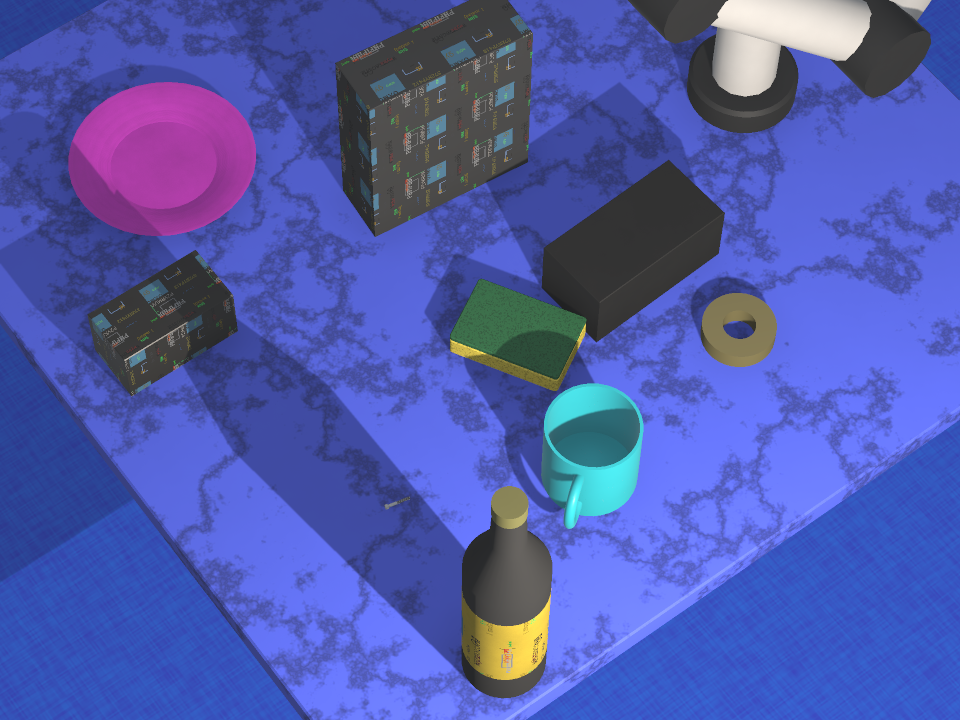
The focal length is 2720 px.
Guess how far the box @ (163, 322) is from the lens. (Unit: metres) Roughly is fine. about 2.5 m
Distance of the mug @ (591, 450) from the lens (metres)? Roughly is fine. about 2.5 m
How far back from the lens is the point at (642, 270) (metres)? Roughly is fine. about 2.6 m
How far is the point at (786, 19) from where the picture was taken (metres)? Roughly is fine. about 2.5 m
